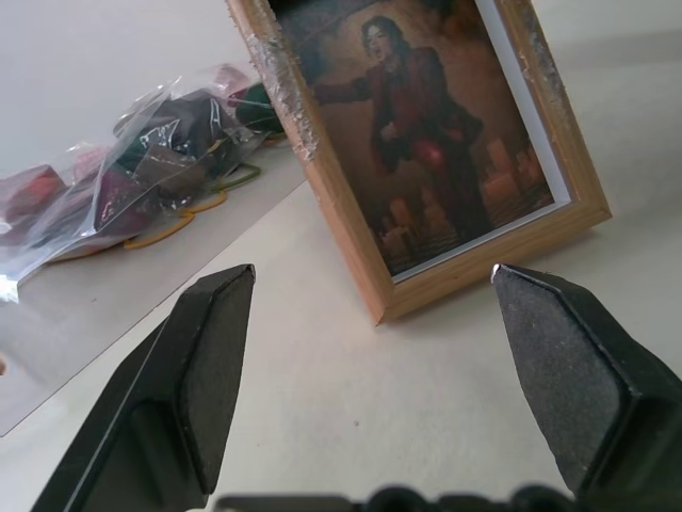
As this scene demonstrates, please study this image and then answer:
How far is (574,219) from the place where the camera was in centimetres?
18.9

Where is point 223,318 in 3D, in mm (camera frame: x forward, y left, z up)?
(79, 22, -11)

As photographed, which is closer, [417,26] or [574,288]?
[574,288]

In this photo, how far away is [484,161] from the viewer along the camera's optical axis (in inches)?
7.74

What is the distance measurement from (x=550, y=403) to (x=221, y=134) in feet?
1.322

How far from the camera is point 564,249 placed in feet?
0.649

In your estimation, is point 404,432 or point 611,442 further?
point 404,432

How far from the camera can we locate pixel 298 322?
21.8 cm

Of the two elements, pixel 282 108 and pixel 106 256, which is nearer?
pixel 282 108

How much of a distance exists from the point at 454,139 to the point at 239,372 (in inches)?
6.00

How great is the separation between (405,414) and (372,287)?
5.4 centimetres

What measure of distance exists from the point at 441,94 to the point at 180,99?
312 mm

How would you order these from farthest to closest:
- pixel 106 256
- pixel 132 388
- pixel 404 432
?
pixel 106 256, pixel 404 432, pixel 132 388

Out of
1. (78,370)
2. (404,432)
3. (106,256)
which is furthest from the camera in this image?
(106,256)

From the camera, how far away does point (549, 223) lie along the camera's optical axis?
0.191 meters

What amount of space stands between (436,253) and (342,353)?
0.064 metres

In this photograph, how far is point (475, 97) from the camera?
19.4 centimetres

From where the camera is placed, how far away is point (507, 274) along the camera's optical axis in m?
0.099

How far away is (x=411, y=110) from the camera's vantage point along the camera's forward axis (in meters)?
0.195

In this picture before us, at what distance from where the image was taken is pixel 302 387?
183 mm

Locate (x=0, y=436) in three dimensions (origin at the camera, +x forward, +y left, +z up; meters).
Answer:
(0.220, 0.181, -0.095)

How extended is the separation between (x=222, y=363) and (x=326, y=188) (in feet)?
0.368

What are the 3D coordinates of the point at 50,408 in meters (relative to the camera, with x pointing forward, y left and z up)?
(0.227, 0.159, -0.082)
